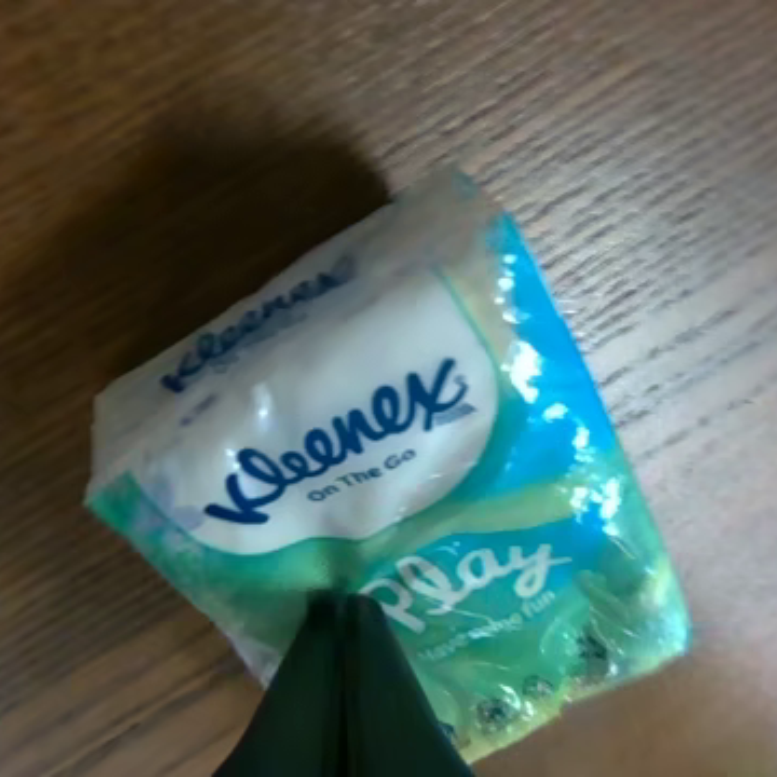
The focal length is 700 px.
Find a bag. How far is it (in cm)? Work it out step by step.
Location: (359, 443)
Edges: (196, 602), (596, 395)
Apparent size = sqrt((596 - 196)^2 + (602 - 395)^2) = 450 px
Physical size ≈ 5.1 cm
Distance = focal length * physical size / apparent size = 700 * 5.1 / 450 = 7.9 cm
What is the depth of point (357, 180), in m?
0.089
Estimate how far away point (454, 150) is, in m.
0.092
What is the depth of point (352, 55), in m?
0.084
